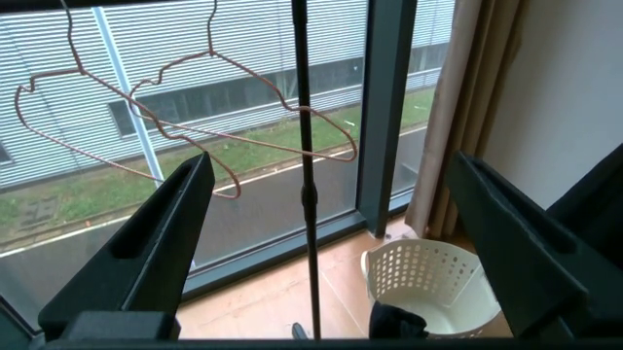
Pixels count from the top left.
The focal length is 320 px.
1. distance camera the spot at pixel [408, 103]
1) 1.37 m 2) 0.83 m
1
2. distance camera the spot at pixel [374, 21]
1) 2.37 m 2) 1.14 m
2
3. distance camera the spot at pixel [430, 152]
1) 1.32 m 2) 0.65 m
1
